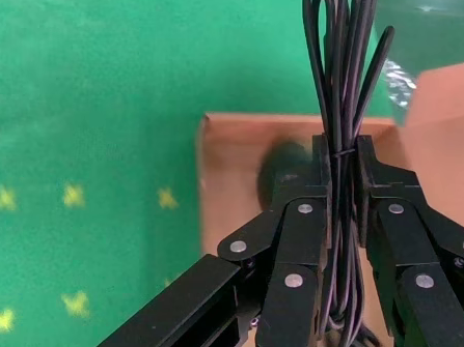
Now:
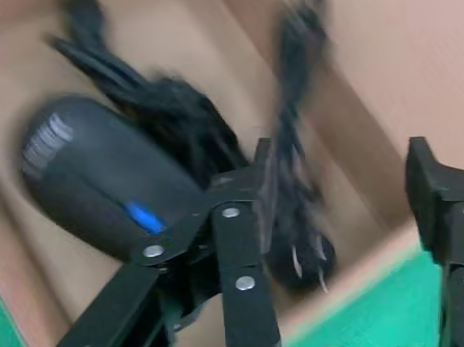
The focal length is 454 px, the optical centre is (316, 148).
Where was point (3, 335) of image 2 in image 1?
[140, 306]
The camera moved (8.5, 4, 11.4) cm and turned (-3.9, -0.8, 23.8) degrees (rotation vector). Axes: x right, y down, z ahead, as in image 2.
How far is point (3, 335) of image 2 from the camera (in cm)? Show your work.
Match in image 1: (140, 306)
Lens distortion: small
With the camera's turn undone = (140, 306) rotated by (3.9, 0.8, -23.8) degrees = (221, 326)
Disparity in x = 221 - 3 = 218 px
Pixels from centre = 221 - 316 = -95 px
Depth = (focal length * move right - pixels from centre * move ahead) / disparity = (454 * 8.5 - (-95) * 11.4) / 218 = (3859 - (-1083)) / 218 = 4942 / 218 = 22.7 cm
